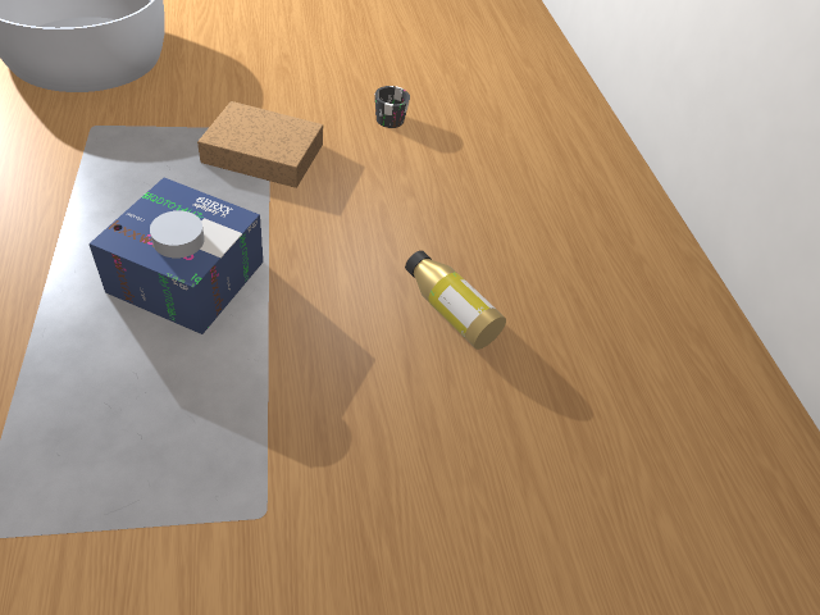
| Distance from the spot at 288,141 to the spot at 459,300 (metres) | 0.337 |
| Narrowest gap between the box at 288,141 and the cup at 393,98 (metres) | 0.095 |
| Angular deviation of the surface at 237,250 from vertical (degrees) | 1 |
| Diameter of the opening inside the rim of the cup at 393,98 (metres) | 0.043 |
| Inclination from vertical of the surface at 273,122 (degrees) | 90 |
